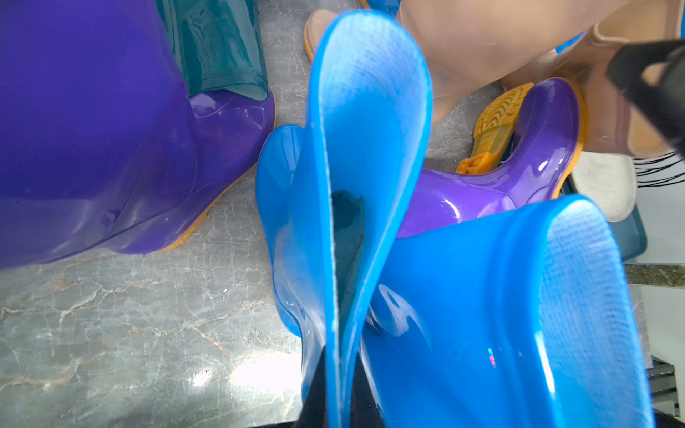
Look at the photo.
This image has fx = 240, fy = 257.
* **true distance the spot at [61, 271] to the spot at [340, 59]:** 14 in
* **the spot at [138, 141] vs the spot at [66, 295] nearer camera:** The spot at [138, 141]
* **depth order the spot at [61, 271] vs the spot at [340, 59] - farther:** The spot at [61, 271]
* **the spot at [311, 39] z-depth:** 14 in
